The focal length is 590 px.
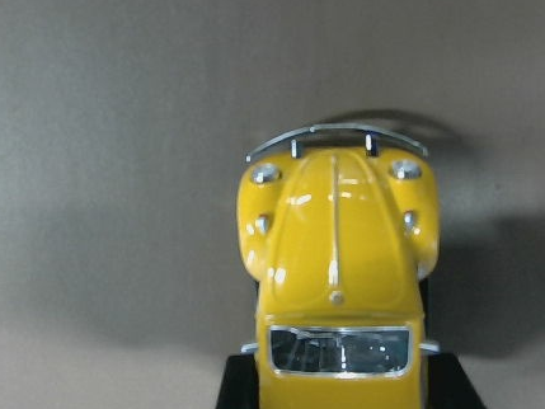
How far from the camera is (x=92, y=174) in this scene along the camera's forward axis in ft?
0.543

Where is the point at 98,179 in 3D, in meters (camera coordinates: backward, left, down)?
(-0.166, 0.048, -0.007)

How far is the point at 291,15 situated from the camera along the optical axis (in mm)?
149

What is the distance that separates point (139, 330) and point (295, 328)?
66mm

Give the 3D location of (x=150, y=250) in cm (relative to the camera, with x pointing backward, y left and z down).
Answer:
(-16.9, 3.4, 1.3)

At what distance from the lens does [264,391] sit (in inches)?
5.02

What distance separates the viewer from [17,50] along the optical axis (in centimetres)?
15.9

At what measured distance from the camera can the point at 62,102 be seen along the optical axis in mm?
161

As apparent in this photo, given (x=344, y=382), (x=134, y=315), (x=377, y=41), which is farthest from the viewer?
(x=134, y=315)

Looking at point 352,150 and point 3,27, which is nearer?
point 352,150

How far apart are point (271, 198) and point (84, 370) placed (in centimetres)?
8.8

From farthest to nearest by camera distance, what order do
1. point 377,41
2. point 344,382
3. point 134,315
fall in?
point 134,315
point 377,41
point 344,382

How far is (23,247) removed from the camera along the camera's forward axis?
0.173 meters

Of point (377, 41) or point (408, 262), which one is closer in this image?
point (408, 262)

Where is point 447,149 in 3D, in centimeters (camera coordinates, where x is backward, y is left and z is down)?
(-15.3, -4.6, -1.5)

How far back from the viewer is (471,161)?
153mm

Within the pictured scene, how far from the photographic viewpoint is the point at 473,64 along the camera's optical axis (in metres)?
0.147

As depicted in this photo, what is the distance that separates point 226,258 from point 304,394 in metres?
0.053

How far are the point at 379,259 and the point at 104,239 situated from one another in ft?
0.272

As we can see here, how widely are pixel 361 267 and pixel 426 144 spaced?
4.5cm

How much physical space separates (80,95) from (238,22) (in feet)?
0.155

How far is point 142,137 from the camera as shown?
0.161 meters
